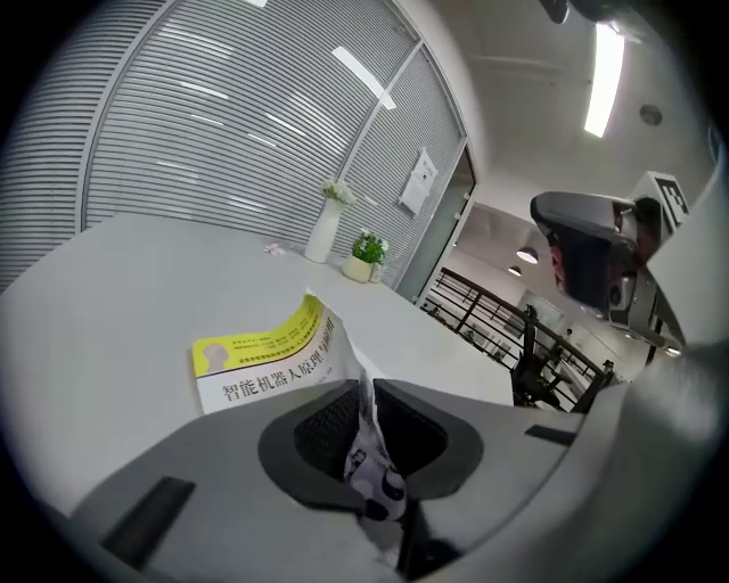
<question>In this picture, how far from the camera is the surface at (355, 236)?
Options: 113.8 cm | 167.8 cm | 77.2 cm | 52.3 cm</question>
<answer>113.8 cm</answer>
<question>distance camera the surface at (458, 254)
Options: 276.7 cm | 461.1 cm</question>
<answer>461.1 cm</answer>
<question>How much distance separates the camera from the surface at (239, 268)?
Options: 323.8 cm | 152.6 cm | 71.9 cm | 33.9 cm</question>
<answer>33.9 cm</answer>
